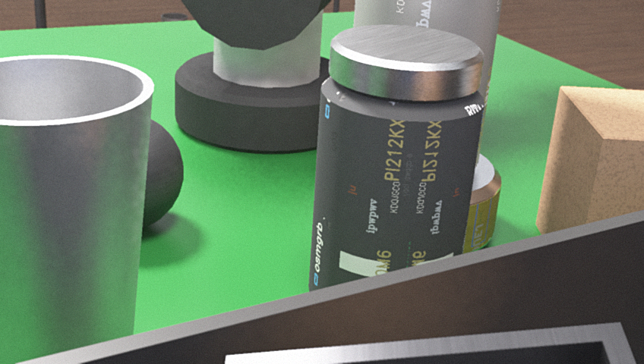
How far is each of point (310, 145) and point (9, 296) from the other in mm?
276

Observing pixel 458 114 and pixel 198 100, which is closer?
pixel 458 114

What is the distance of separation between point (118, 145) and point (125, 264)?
4.5 cm

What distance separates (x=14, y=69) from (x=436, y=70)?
14.4 centimetres

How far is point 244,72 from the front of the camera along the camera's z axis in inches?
20.78

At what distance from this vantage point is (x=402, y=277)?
9.93 inches

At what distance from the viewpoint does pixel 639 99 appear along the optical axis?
0.416 m

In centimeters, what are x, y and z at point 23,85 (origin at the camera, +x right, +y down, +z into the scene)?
(-10.1, -3.3, 30.2)

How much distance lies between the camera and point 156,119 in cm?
56.8

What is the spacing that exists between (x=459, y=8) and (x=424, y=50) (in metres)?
0.058

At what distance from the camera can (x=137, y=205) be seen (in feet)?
0.929

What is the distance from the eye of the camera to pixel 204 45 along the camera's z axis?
28.83 inches

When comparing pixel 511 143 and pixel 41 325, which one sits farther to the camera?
pixel 511 143

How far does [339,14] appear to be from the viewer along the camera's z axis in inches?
33.94

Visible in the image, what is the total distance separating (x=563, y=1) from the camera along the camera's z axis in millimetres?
4332

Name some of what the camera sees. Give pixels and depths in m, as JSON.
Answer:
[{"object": "jar", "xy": [394, 151], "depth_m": 0.320}]

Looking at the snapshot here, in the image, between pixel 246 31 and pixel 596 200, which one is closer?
pixel 596 200

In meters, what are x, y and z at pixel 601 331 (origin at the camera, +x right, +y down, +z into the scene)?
(0.060, 0.032, 0.191)
